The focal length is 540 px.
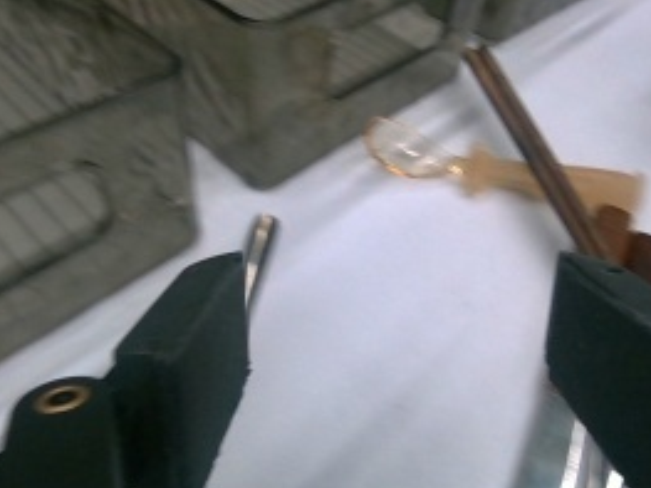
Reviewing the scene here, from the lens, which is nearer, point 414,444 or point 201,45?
point 414,444

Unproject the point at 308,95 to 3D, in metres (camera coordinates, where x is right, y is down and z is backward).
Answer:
(-0.007, -0.058, -0.214)

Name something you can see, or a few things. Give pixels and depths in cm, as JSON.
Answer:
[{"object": "brown chopstick", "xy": [533, 154], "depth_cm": 23.4}, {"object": "amber spoon", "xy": [422, 157], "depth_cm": 25.4}]

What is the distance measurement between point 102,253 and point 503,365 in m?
0.14

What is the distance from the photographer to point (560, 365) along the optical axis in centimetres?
9.3

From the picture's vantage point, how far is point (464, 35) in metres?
0.28

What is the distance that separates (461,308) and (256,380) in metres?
0.08

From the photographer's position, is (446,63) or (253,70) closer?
(253,70)

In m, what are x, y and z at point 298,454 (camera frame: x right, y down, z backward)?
(-0.008, 0.065, -0.166)

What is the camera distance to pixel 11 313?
0.17 m

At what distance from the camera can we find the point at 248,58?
0.19 m

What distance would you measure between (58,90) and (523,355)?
0.772ft

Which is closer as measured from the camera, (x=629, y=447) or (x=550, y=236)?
(x=629, y=447)

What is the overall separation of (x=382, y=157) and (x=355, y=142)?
0.056 ft

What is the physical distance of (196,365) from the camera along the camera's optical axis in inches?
2.93

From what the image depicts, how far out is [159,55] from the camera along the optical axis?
0.17 metres

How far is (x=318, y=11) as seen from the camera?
0.19 m

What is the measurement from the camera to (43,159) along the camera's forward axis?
0.14 metres
